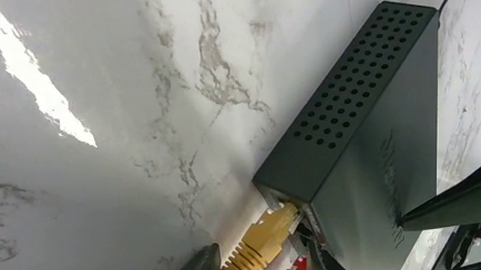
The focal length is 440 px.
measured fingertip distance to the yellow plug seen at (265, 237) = 0.5cm.
